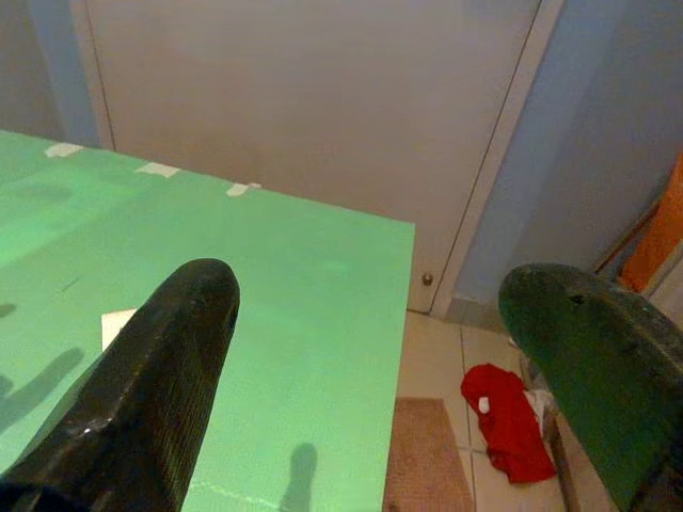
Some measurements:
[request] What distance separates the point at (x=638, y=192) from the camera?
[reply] From where the picture was taken, the point at (x=638, y=192) is about 89.4 centimetres away.
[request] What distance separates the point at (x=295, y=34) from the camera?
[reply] From where the picture was taken, the point at (x=295, y=34) is about 86.8 centimetres away.
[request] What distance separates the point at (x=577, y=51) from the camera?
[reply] From where the picture was taken, the point at (x=577, y=51) is about 79.4 centimetres away.
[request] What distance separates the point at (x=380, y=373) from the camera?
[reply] From where the picture was taken, the point at (x=380, y=373) is about 35.4 centimetres away.
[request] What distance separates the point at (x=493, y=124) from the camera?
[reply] From where the picture was taken, the point at (x=493, y=124) is about 88.9 centimetres away.
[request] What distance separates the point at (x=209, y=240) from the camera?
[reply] From where the picture was taken, the point at (x=209, y=240) is about 47.3 centimetres away.
